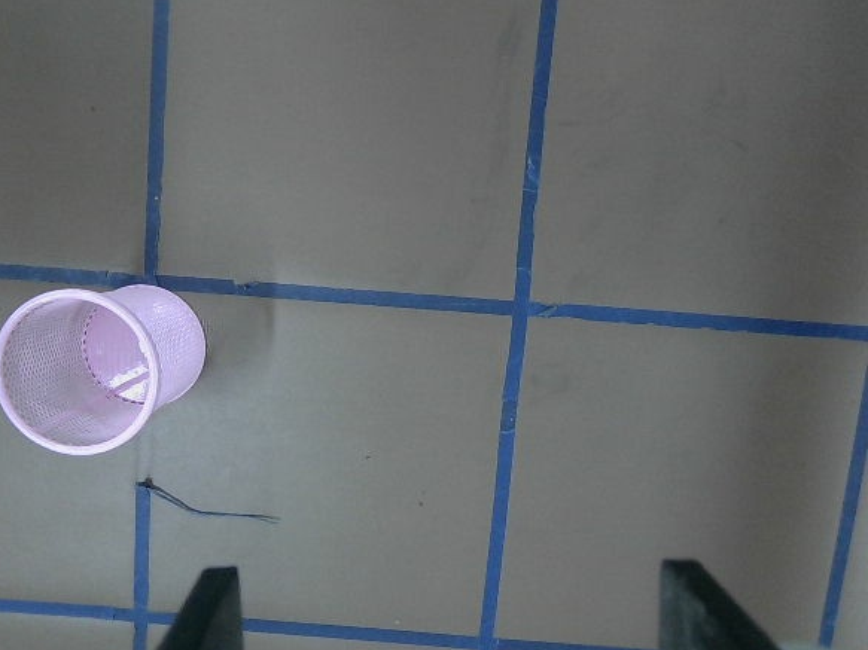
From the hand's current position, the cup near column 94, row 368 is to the left.
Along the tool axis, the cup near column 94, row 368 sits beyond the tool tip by 30 cm.
